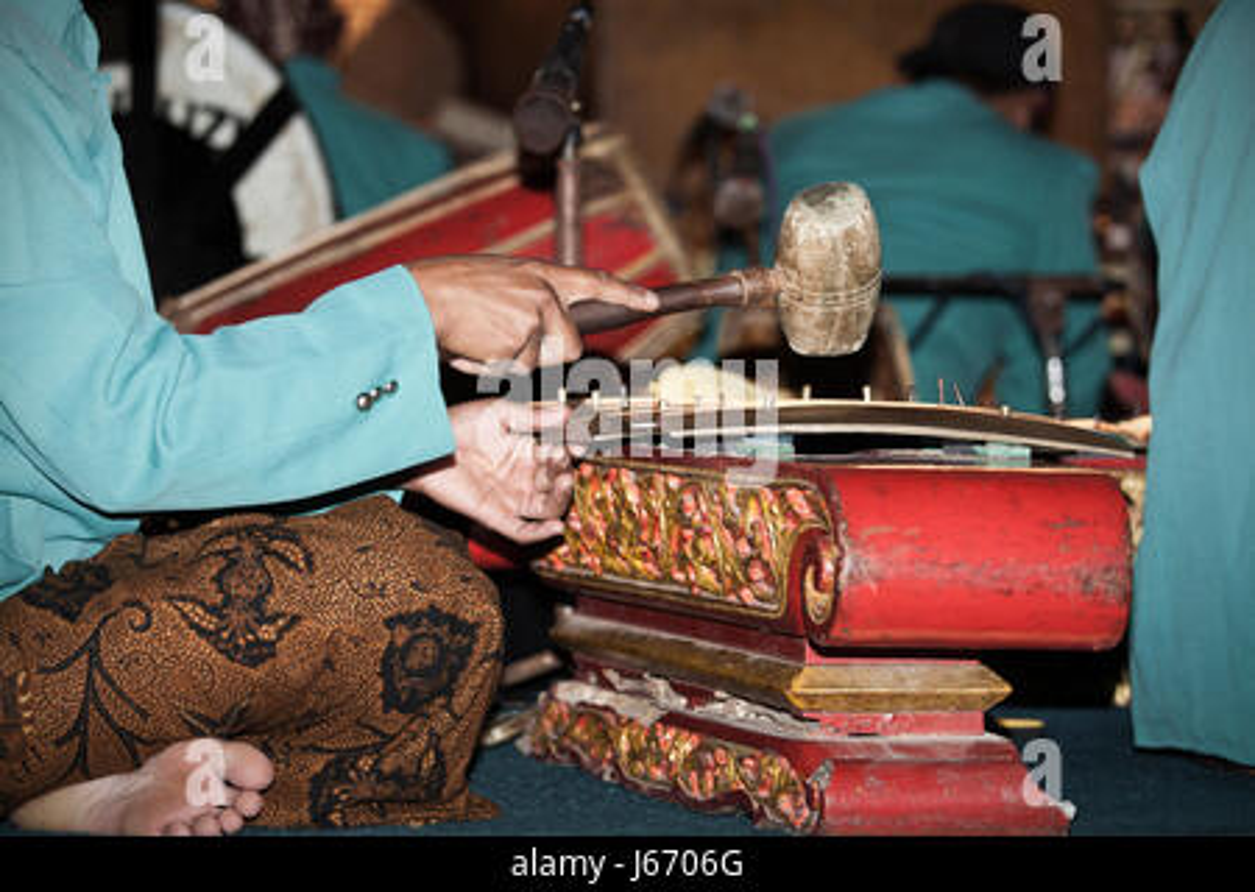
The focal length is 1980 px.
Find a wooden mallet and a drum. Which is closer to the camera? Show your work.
Wooden mallet: at (796, 280), depth ≈ 154.8 cm
Drum: at (475, 229), depth ≈ 233.1 cm
Depths: 154.8 < 233.1
Closer: wooden mallet
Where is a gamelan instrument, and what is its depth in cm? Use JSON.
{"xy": [829, 606], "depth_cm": 142.7}
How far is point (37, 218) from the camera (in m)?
1.38
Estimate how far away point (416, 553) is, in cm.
151.7
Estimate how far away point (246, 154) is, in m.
2.47
